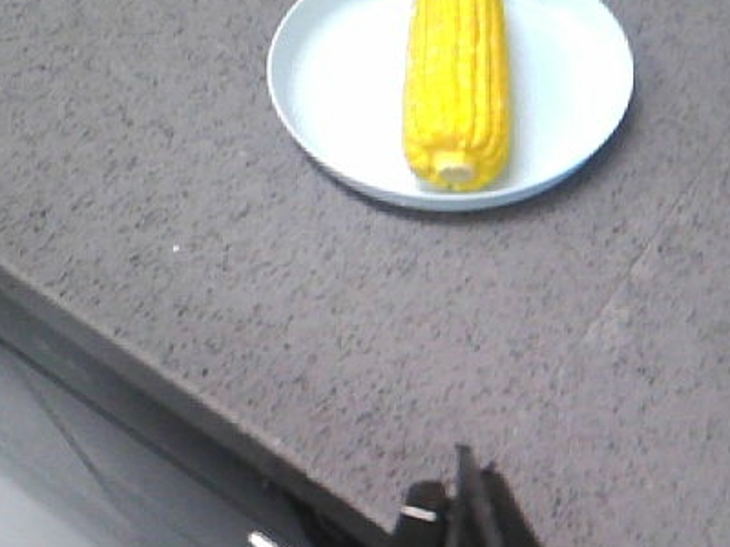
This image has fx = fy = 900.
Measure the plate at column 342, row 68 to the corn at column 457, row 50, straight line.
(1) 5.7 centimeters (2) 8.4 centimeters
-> 2
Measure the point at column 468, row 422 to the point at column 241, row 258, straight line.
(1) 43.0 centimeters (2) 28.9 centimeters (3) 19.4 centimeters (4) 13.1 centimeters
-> 4
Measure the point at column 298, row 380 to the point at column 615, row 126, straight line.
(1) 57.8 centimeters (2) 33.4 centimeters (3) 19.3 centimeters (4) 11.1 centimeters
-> 3
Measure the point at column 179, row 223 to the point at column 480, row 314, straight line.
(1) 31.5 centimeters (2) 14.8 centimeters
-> 2
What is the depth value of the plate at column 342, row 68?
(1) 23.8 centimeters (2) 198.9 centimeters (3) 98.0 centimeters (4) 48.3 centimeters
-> 4
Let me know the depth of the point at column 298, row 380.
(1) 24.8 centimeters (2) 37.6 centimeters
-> 2
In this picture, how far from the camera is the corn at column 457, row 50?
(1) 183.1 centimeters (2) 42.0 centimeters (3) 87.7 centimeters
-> 2
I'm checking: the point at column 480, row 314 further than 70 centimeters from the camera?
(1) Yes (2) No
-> 2
